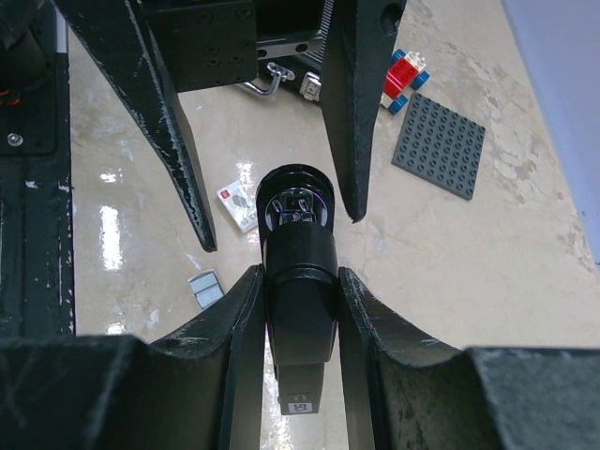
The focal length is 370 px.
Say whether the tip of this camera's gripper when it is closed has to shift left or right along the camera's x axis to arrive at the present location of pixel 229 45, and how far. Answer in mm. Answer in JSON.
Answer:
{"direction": "left", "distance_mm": 31}

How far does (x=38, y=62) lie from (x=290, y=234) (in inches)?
16.57

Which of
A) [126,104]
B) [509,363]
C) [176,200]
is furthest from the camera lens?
[176,200]

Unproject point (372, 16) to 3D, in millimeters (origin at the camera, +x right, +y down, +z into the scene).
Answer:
(22, -71, 121)

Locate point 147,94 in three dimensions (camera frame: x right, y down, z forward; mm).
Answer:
(-52, -45, 120)

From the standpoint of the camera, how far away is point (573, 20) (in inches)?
23.35

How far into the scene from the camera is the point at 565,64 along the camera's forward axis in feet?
1.998

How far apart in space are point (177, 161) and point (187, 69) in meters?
0.054

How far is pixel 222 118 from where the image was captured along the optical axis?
460mm

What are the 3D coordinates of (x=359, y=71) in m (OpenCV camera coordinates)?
(0.018, -0.056, 0.130)

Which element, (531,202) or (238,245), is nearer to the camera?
(238,245)

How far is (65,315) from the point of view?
356 mm

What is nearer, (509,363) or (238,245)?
(509,363)

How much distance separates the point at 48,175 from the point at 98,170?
4.8cm

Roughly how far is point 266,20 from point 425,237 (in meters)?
0.385

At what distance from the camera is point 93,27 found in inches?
4.12

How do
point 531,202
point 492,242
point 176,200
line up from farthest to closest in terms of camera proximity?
point 531,202, point 492,242, point 176,200

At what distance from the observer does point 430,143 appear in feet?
1.722

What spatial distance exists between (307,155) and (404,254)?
17.9cm

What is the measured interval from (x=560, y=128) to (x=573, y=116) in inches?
0.98

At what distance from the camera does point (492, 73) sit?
2.013ft

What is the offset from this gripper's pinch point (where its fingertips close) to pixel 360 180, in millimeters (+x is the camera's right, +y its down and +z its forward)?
(23, -39, 4)

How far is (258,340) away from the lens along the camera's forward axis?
7.5 cm

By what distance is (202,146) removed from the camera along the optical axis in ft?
1.452

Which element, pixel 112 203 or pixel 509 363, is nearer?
pixel 509 363

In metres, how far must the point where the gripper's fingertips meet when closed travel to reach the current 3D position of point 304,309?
0.024

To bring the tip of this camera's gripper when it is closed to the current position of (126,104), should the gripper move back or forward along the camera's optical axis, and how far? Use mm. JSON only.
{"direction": "back", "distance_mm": 29}
